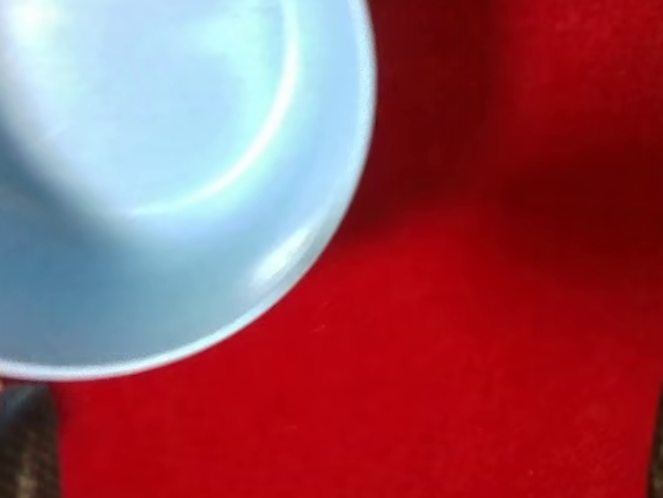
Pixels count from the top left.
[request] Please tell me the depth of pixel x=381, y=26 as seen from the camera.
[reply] Estimated at 22.1 centimetres.
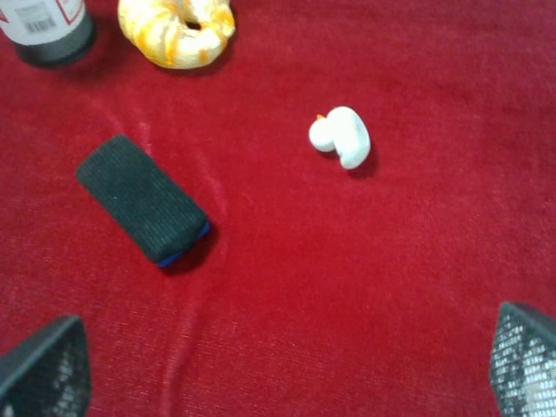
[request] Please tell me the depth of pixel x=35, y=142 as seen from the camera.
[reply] Estimated at 47.8 centimetres.
